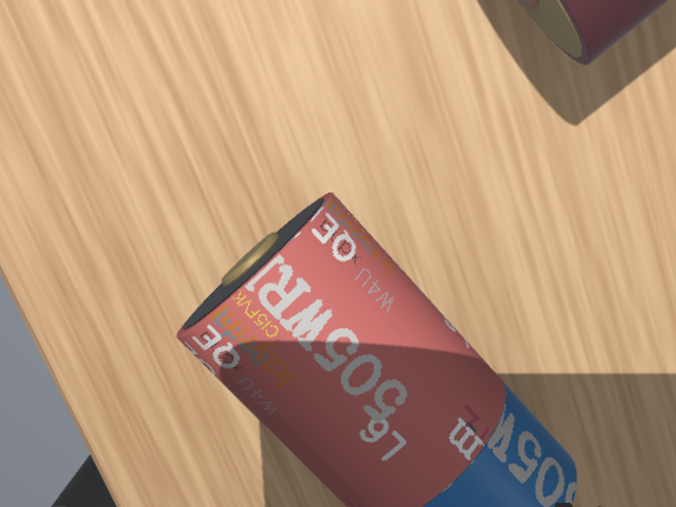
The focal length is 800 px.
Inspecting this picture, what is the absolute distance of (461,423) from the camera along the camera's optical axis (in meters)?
0.117

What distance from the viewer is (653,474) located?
14.9 cm

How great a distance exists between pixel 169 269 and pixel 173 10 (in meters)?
0.044

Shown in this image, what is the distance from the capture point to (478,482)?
0.384 ft

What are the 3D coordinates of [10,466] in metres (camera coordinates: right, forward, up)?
(-0.473, 1.178, -0.308)

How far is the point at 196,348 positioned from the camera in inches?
4.67

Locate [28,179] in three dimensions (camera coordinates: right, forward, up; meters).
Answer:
(-0.054, 0.143, 0.013)

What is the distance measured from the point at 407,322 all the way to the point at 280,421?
24mm

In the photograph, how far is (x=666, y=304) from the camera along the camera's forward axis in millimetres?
140

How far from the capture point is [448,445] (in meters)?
0.116

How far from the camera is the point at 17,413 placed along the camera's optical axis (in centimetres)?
115.5

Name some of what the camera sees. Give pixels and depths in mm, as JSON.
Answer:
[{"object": "battery", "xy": [384, 402], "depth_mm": 114}]

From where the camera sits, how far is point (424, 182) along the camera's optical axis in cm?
13.8

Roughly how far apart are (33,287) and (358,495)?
0.233ft

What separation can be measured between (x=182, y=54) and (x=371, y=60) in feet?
0.103
